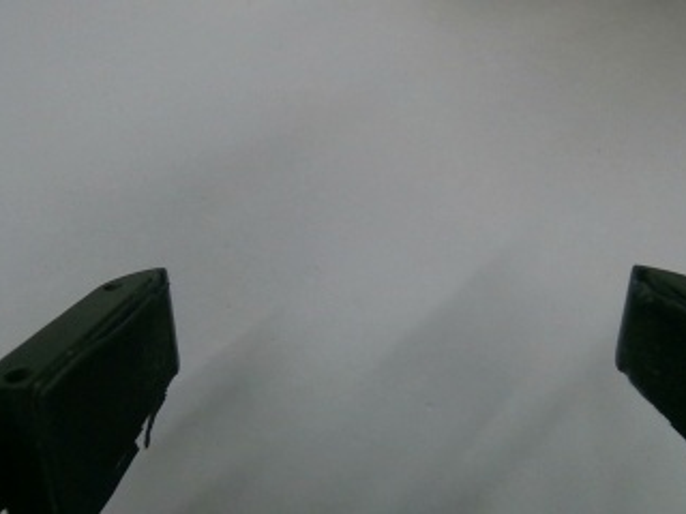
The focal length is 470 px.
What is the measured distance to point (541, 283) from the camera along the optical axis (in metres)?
0.13

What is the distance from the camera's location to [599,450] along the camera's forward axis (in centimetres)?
11.1

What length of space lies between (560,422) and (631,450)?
0.057 feet

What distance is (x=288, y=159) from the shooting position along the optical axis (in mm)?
150

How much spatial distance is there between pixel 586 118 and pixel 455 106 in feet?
0.15

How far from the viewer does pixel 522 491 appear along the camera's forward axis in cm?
10.7

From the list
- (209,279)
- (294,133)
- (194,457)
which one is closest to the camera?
(194,457)

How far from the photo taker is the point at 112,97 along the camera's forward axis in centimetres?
16.1

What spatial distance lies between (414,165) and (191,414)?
0.10m

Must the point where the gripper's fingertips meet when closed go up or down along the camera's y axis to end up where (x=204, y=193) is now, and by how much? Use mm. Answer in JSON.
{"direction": "up", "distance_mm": 27}

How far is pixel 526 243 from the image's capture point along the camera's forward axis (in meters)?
0.14

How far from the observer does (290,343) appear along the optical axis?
0.402 feet

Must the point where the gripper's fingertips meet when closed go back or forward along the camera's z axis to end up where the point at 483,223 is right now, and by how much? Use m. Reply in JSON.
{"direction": "forward", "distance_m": 0.027}

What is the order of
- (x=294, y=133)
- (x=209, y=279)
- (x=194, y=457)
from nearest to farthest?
(x=194, y=457) < (x=209, y=279) < (x=294, y=133)

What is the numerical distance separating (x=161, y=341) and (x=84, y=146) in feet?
0.33

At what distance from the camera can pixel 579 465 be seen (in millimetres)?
110

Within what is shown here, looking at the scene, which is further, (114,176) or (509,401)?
(114,176)

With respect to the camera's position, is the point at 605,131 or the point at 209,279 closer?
the point at 209,279

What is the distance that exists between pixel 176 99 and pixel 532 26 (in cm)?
14.0

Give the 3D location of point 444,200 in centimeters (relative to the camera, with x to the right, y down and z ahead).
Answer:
(3.2, -1.8, 14.4)

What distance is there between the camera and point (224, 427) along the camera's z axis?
0.11m

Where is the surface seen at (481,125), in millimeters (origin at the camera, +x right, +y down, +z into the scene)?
(47, -45, 159)

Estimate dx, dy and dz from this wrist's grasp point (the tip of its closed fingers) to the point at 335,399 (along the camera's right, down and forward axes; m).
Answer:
(-0.013, 0.028, 0.002)

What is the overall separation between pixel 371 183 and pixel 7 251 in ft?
0.35

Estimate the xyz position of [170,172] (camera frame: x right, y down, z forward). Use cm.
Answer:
(-5.4, -2.7, 14.7)

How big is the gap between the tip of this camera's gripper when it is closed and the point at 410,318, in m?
0.02
